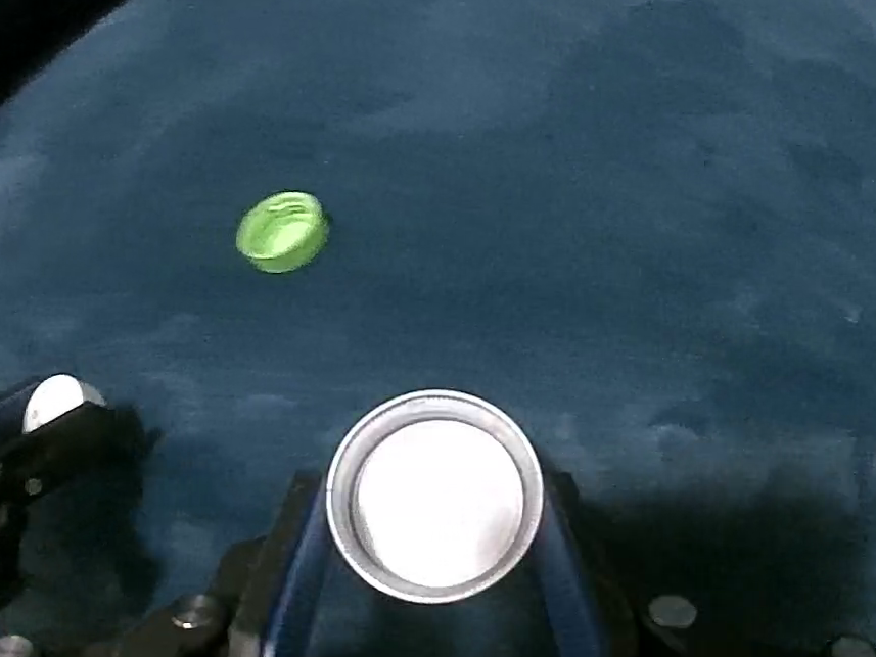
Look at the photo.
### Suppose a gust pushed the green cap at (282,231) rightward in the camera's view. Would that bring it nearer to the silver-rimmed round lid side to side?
Yes.

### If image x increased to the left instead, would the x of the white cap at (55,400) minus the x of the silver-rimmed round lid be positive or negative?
Positive.

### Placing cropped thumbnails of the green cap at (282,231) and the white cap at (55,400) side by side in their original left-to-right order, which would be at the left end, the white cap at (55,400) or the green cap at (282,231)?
The white cap.

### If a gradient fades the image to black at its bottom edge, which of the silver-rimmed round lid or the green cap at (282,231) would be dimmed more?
The silver-rimmed round lid.

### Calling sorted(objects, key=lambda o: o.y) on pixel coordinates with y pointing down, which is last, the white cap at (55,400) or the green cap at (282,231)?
The white cap.

